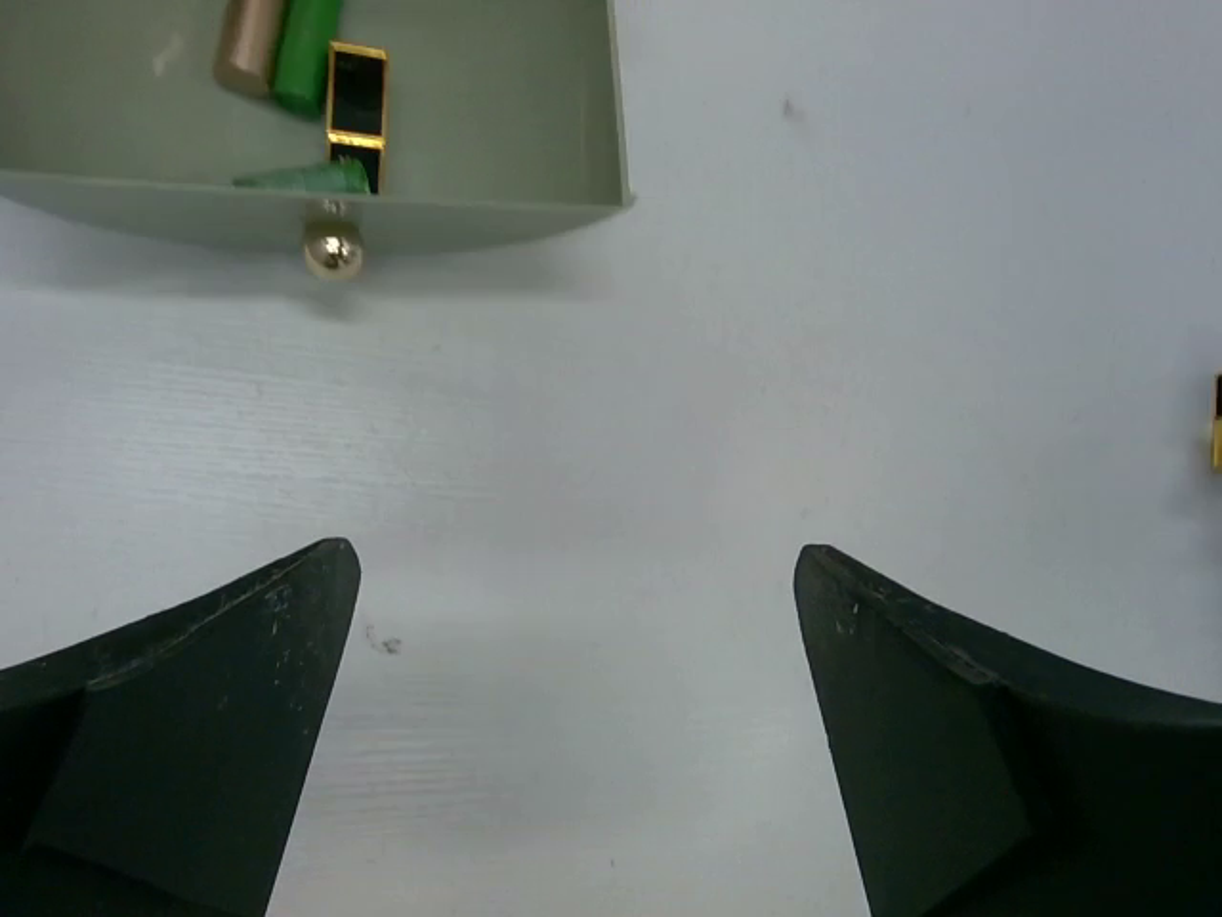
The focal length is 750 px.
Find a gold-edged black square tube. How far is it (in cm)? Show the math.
Location: (358, 71)
Edges: (326, 117), (386, 119)
Size in pixels = √((386 − 326)² + (119 − 117)²) = 60 px
Actual size ≈ 2.2 cm
Distance = focal length × actual size / size in pixels = 750 × 2.2 / 60 = 27.5 cm
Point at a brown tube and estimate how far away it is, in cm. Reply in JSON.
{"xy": [252, 27], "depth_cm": 27.9}
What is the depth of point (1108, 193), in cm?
50.6
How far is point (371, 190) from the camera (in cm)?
29.6
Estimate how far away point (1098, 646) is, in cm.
46.5
